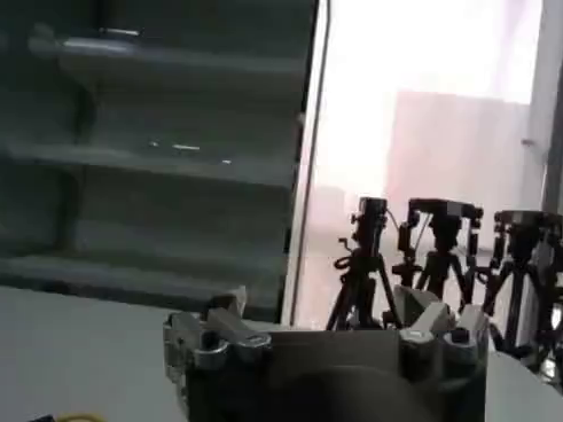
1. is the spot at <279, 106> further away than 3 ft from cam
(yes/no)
Yes.
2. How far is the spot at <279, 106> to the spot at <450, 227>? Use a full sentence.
The distance of the spot at <279, 106> from the spot at <450, 227> is about 2.6 ft.
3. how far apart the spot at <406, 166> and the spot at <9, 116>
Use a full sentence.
Between the spot at <406, 166> and the spot at <9, 116>, the distance is 4.7 ft.
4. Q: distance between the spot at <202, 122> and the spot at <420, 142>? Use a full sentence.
The spot at <420, 142> lies at a distance from the spot at <202, 122> of about 3.0 ft.
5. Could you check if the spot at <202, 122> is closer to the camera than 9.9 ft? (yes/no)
Yes.
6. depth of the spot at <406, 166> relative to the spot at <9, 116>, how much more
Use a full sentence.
The distance from the camera to the spot at <406, 166> exceeds that to the spot at <9, 116> by 1.2 ft.
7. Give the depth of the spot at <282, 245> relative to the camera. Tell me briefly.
The camera depth at the spot at <282, 245> is 4.9 ft.
